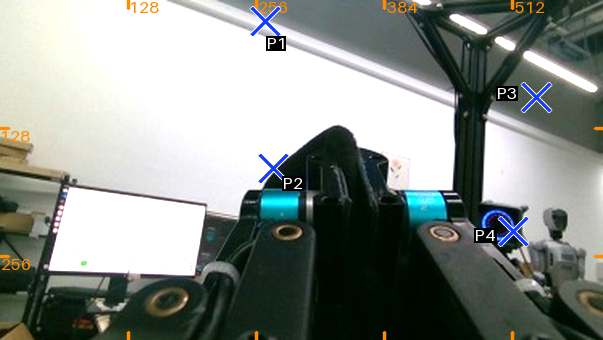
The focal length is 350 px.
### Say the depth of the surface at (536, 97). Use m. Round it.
4.9

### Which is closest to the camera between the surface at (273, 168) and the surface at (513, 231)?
surface at (513, 231)

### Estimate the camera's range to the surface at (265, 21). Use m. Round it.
3.5

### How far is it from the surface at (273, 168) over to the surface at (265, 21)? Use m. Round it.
1.5

